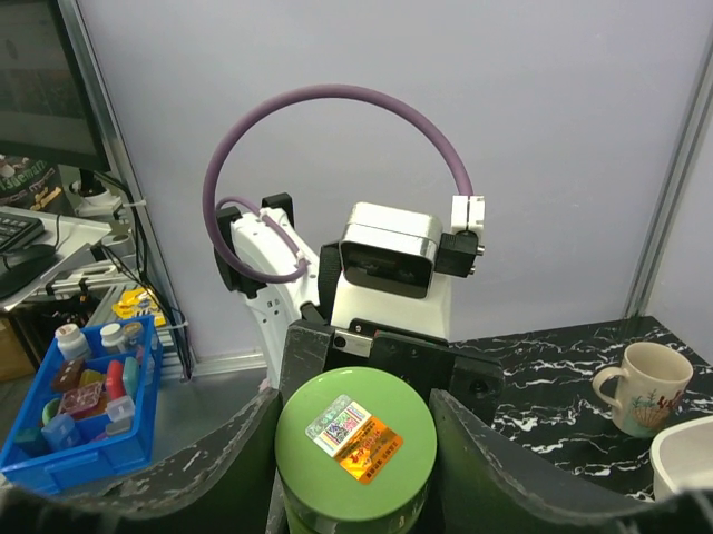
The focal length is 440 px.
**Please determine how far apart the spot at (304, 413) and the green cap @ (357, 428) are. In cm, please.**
1.5

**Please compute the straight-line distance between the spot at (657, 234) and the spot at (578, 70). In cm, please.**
38.1

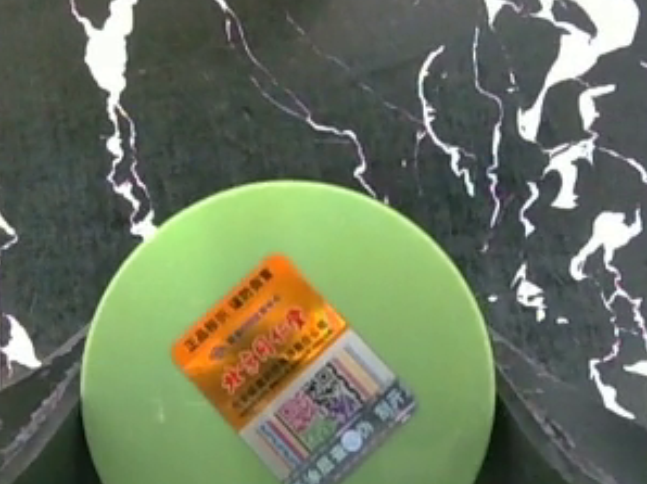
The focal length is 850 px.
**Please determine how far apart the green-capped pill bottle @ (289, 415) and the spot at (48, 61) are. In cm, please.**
15.1

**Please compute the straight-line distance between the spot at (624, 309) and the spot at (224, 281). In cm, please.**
13.8

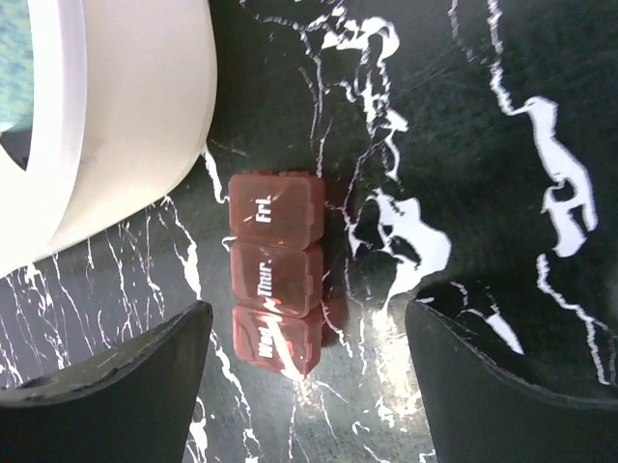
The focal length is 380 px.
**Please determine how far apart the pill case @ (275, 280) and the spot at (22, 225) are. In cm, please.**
8.7

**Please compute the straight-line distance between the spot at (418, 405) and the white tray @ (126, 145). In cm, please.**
15.3

